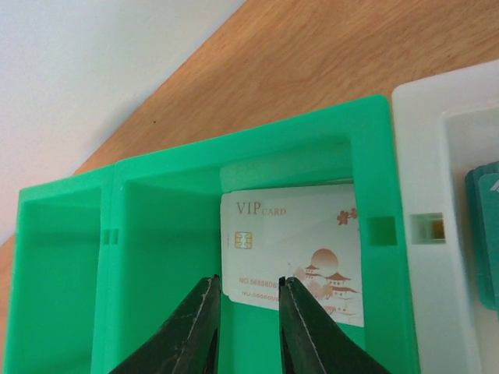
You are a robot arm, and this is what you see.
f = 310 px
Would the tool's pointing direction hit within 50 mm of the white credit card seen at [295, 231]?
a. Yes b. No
a

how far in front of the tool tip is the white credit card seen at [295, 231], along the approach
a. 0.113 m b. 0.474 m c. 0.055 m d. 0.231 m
c

